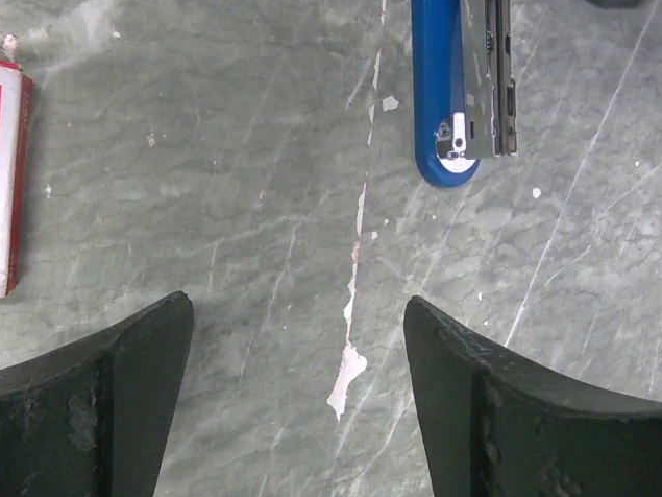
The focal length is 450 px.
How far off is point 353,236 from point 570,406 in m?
0.151

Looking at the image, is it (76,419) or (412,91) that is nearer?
(76,419)

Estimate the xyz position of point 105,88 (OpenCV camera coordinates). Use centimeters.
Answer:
(-7.8, -5.5, 15.2)

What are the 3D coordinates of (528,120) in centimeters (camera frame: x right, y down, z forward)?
(10.8, -7.0, 25.0)

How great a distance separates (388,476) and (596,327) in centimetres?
18.2

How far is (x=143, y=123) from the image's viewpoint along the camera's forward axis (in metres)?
0.159

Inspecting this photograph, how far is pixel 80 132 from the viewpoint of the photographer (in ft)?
0.492

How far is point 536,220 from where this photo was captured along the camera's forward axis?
26.7cm

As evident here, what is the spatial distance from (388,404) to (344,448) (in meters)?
0.032

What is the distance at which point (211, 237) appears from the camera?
0.583 ft

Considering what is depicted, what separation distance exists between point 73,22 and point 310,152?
0.096m

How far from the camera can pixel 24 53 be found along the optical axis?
0.139 m

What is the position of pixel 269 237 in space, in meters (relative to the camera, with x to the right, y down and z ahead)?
(-0.026, -0.005, 0.189)

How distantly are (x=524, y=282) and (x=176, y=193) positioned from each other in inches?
8.12

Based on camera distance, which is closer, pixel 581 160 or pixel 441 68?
pixel 441 68

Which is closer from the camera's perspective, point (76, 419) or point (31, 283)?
point (76, 419)

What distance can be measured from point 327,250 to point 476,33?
0.360 ft

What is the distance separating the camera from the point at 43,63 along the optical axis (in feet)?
0.465

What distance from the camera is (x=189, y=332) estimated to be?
0.474 feet

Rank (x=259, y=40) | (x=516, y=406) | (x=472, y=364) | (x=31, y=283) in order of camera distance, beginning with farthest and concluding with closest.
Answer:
(x=259, y=40) → (x=31, y=283) → (x=472, y=364) → (x=516, y=406)

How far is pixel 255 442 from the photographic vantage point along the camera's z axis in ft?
0.665

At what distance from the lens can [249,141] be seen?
179mm

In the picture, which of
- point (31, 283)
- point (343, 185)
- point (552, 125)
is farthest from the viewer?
point (552, 125)
